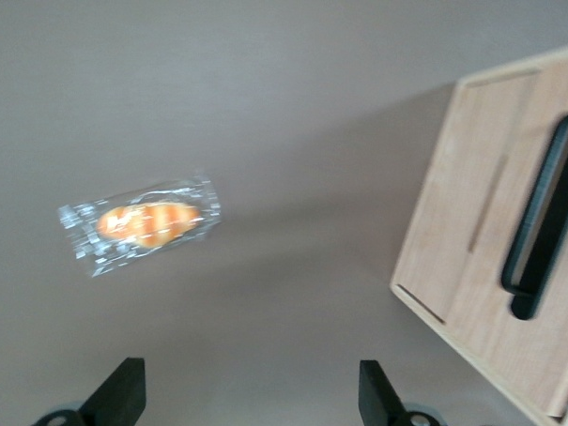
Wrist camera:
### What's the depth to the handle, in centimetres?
32.1 centimeters

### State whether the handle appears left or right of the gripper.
right

